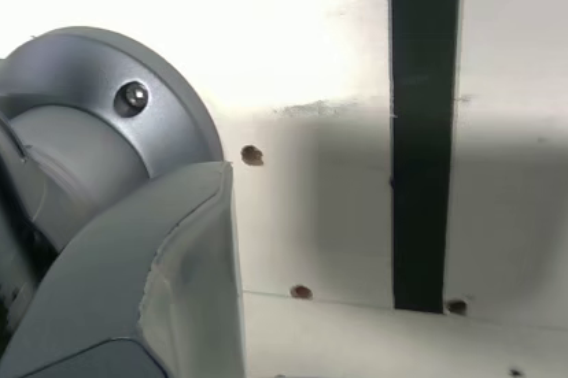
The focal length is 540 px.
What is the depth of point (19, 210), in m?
0.149
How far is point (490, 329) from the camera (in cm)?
21.7
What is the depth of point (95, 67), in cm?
19.1
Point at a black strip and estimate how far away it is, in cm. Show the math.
Position in the image: (424, 106)
Endpoints: (392, 107), (455, 109)
Apparent span = sqrt((455 - 392)^2 + (109 - 107)^2) = 63 px
Actual span: about 2.0 cm
Distance from the camera = focal length * actual span / apparent span = 540 * 2.0 / 63 = 17.1 cm
